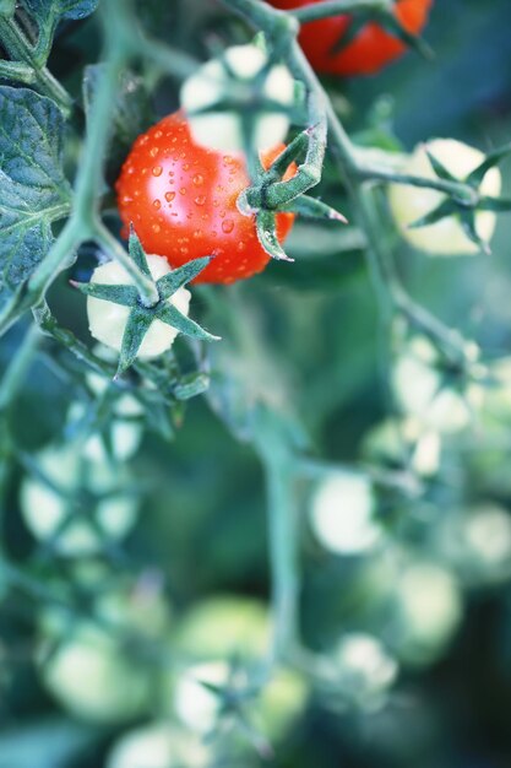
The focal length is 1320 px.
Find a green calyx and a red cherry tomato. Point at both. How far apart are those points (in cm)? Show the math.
Green calyx: pixel (153, 312), depth: about 18.2 cm
Red cherry tomato: pixel (193, 203), depth: about 18.8 cm
Offset across the image: about 1.7 cm
Depth offset = 18.8 - 18.2 = 0.6 cm
Distance = sqrt(offset across the image^2 + depth offset^2) = sqrt(1.7^2 + 0.6^2) = 1.8 cm
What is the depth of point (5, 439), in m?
0.228
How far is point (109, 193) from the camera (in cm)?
20.1
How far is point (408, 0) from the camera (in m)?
0.222
